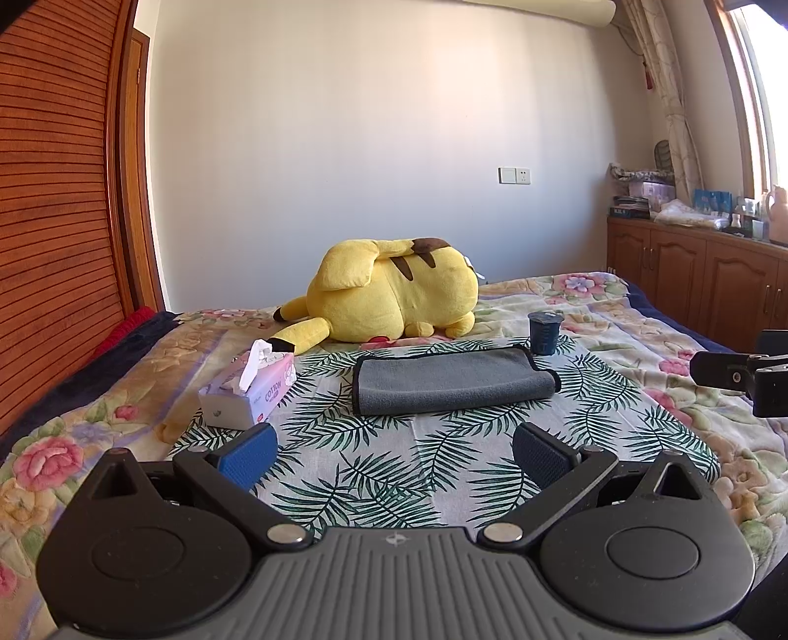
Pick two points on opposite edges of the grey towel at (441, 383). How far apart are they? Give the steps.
Actual size ≈ 29.0 cm
Edges: (351, 391), (555, 373)
Apparent size = sqrt((555 - 351)^2 + (391 - 373)^2) = 205 px
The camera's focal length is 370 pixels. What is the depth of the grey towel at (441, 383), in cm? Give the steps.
Distance from the camera = focal length * actual size / apparent size = 370 * 29.0 / 205 = 52.3 cm
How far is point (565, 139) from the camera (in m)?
1.600
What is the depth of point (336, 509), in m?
0.323
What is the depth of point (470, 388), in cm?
49.8
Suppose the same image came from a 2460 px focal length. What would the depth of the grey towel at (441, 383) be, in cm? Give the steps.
Distance from the camera = focal length * actual size / apparent size = 2460 * 29.0 / 205 = 348.0 cm
